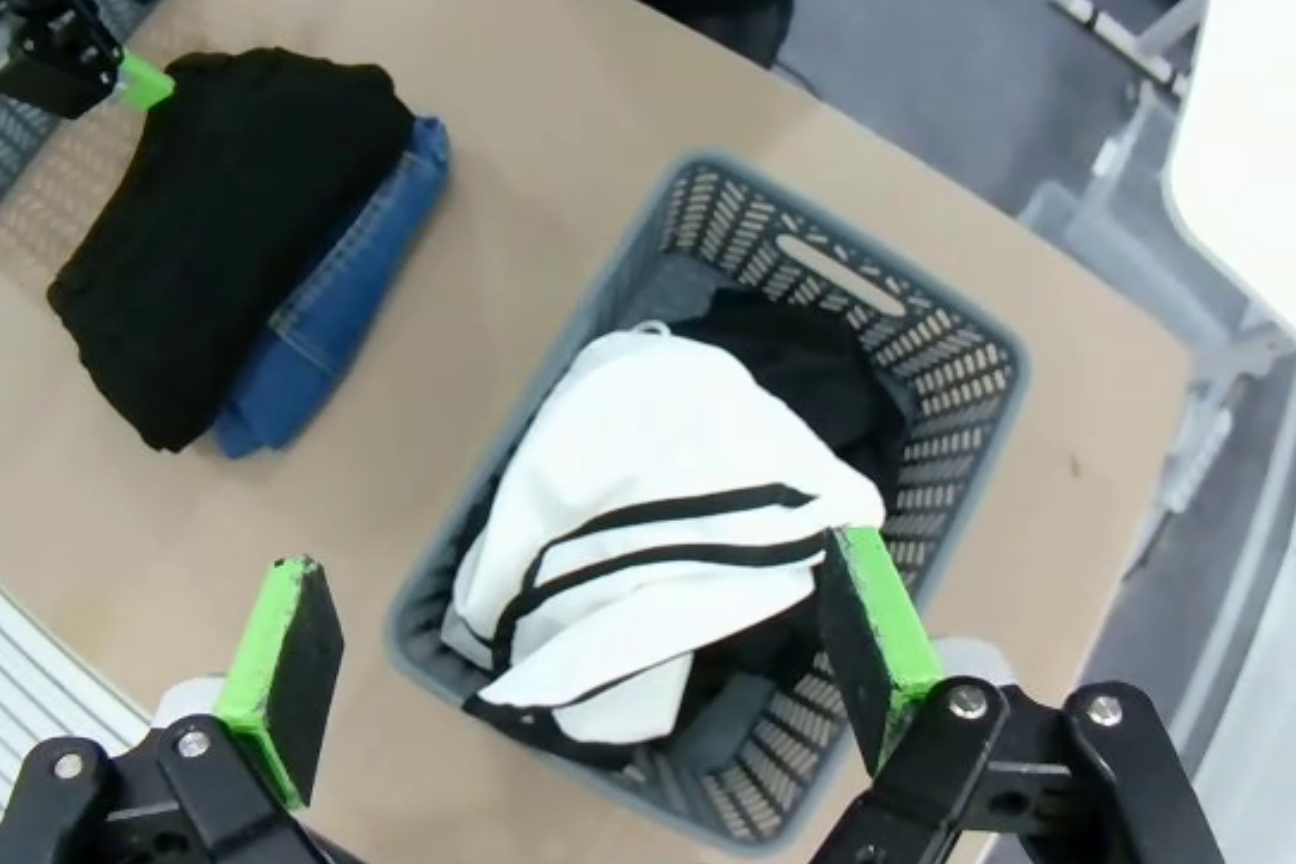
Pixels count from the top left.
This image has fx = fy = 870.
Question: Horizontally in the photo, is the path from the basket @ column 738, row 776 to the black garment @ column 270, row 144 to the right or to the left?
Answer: Left

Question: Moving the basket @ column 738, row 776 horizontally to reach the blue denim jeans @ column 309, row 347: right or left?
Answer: Left

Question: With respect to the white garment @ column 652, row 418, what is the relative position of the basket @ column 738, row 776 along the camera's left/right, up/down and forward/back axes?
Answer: 0.054m to the right; 0.218m down; 0.062m forward

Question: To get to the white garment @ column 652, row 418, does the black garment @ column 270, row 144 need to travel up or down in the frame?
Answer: Down

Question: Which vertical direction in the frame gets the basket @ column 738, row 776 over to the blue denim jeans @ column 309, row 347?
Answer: Up

